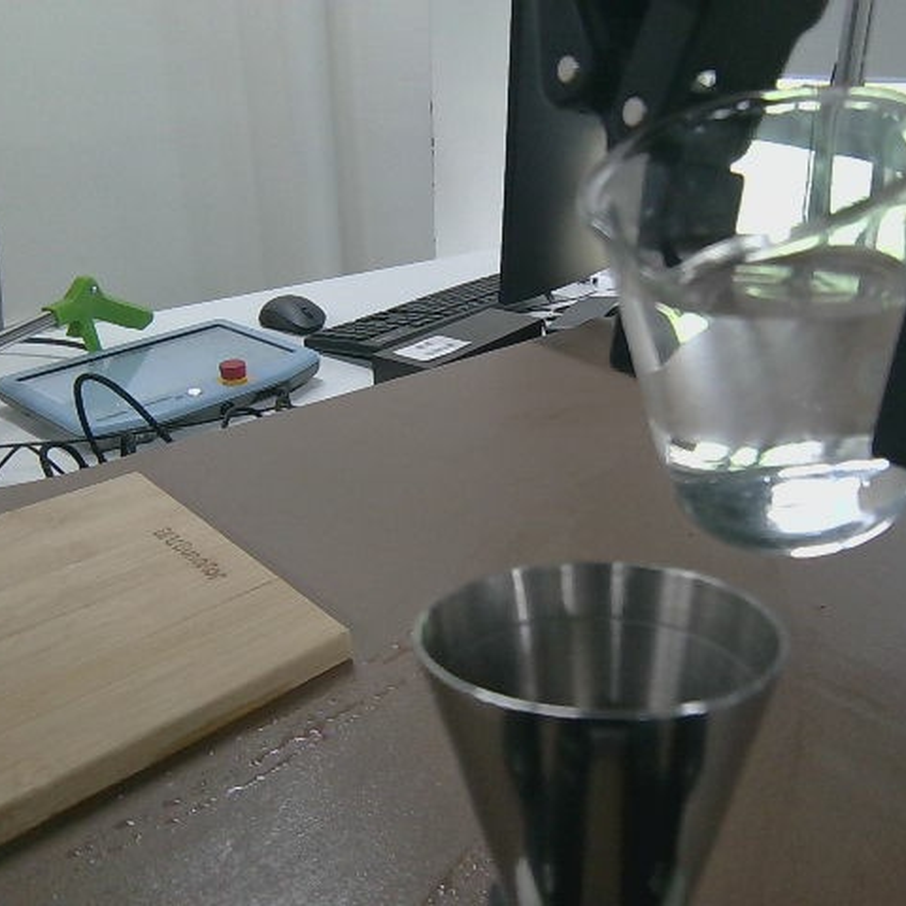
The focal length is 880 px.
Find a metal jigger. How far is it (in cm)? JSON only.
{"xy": [601, 687], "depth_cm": 13.2}
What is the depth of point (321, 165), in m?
2.468
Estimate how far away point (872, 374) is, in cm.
13.1
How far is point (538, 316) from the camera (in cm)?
114.4
